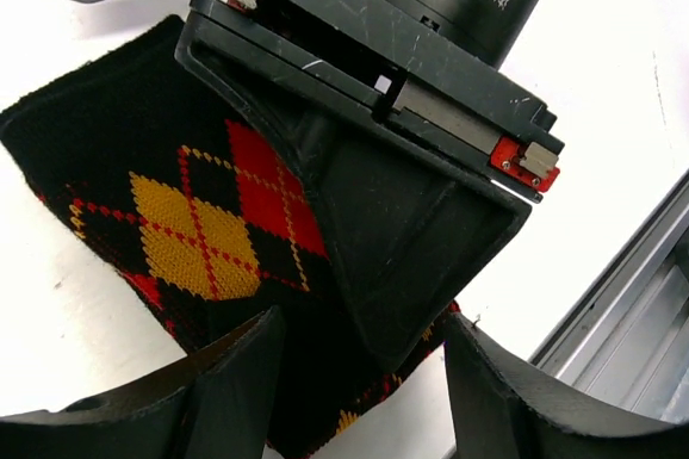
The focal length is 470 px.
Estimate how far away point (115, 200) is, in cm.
15.1
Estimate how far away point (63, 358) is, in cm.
14.5
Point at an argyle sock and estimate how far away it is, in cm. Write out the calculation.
Pixel: (136, 155)
Edge pixels: (76, 71), (371, 407)
Size in the image = √((371 - 76)² + (407 - 71)²) = 447 px
Physical size ≈ 15.6 cm
Depth = focal length × physical size / size in the image = 470 × 15.6 / 447 = 16.4 cm
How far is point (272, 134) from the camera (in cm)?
12.3
